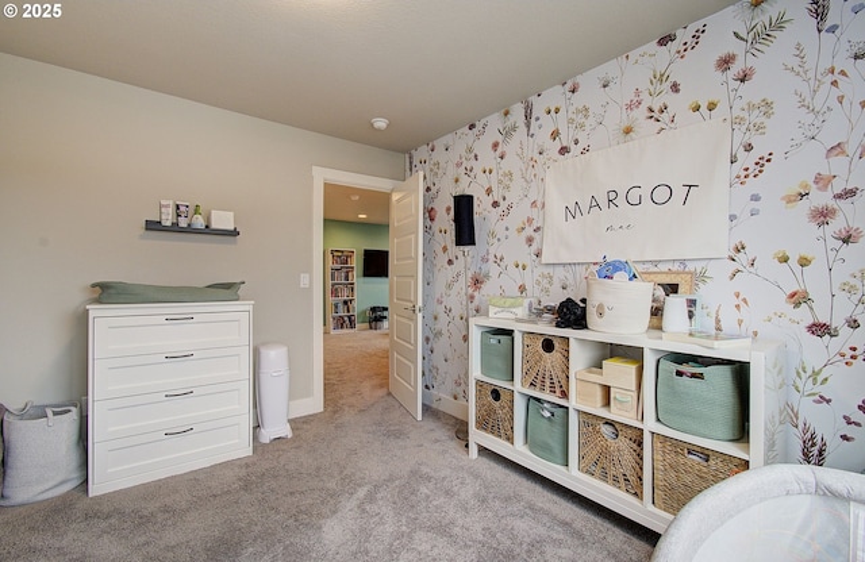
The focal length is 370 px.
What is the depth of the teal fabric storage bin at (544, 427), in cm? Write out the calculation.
Edge pixels: (548, 401), (547, 462)
Real size ≈ 30.6 cm
Size in the image = √((548 − 547)² + (462 − 401)²) = 61 px
Distance from the camera = focal length × real size / size in the image = 370 × 30.6 / 61 = 185.6 cm
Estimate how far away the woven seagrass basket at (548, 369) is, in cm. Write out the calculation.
Edge pixels: (545, 334), (545, 393)
Real size ≈ 30.2 cm
Size in the image = 393 − 334 = 59 px
Distance from the camera = focal length × real size / size in the image = 370 × 30.2 / 59 = 189.4 cm
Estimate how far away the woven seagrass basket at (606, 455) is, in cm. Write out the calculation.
Edge pixels: (579, 412), (640, 499)
Real size ≈ 46.7 cm
Size in the image = √((640 − 579)² + (499 − 412)²) = 106 px
Distance from the camera = focal length × real size / size in the image = 370 × 46.7 / 106 = 163.0 cm
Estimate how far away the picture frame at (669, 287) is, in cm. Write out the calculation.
Edge pixels: (660, 270), (660, 329)
Real size ≈ 28.5 cm
Size in the image = 329 − 270 = 59 px
Distance from the camera = focal length × real size / size in the image = 370 × 28.5 / 59 = 178.7 cm
